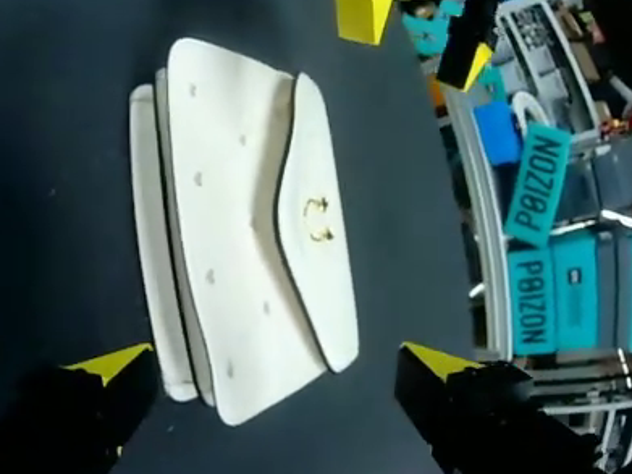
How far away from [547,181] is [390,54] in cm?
65.6

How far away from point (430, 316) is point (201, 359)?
0.37 meters

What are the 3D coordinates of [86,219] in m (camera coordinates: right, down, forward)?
(-0.123, -0.009, 0.155)

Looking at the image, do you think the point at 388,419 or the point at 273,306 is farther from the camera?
the point at 388,419

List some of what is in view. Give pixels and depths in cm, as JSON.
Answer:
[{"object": "bag", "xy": [244, 241], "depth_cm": 16.7}]

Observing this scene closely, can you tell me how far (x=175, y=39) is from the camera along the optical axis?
20.9cm

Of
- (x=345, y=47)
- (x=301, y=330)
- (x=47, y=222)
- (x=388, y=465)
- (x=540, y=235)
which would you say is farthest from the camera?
(x=540, y=235)

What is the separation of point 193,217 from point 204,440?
0.481ft

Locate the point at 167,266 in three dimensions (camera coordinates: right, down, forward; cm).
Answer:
(-8.6, 1.8, 18.6)

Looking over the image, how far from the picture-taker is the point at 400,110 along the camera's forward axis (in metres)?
0.47

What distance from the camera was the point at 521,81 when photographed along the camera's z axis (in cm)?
214.6

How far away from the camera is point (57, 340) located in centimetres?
13.2

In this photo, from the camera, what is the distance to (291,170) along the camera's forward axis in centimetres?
18.7

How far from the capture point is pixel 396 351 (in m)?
0.36

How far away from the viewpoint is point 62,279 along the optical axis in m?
0.14

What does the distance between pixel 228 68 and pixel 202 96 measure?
0.03 meters

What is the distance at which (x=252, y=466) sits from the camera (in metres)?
0.21

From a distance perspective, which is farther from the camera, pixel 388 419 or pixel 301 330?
pixel 388 419
